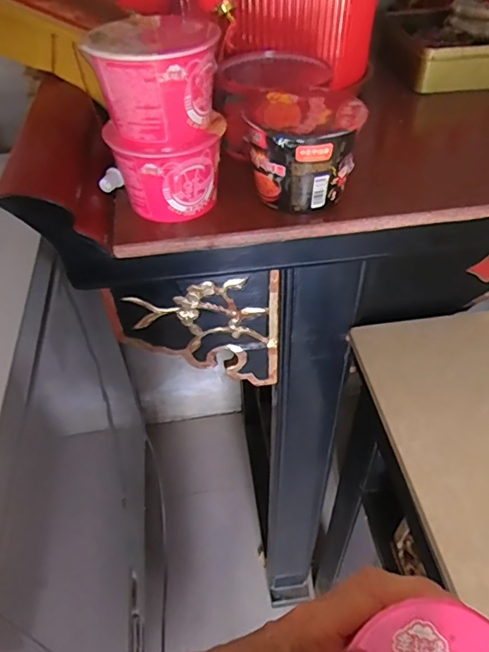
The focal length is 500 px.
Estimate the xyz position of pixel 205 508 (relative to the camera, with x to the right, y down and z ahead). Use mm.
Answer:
(-103, 484, 1311)

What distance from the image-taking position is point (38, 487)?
3.803ft

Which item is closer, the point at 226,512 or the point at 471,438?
the point at 471,438

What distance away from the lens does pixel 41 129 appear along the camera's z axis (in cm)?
47.7

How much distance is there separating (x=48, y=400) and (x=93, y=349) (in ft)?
1.10

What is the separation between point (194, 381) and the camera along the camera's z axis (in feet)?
4.68

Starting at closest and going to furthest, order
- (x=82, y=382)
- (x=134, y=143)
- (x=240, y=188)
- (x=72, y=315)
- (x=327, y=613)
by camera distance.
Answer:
(x=327, y=613)
(x=134, y=143)
(x=240, y=188)
(x=72, y=315)
(x=82, y=382)

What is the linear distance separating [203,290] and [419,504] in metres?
0.28

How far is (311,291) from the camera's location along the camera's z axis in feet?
1.67

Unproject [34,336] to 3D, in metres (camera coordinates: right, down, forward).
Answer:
(-0.247, 0.012, 0.583)

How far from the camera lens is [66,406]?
1420mm

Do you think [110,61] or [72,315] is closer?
[110,61]

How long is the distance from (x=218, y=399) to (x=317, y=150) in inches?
46.59

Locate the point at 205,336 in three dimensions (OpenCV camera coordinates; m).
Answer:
(-0.044, 0.012, 0.559)

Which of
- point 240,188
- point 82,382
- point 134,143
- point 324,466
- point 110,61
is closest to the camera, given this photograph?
point 110,61

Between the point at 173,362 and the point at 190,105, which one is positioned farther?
the point at 173,362

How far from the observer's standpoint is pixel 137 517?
1218 mm

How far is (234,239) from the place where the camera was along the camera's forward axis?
418 mm

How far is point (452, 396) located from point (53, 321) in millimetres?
863

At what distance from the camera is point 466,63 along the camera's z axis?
0.60 meters

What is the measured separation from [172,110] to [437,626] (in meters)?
0.36

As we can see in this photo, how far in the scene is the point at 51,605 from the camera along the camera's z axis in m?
1.10

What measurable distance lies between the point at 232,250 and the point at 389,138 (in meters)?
0.51
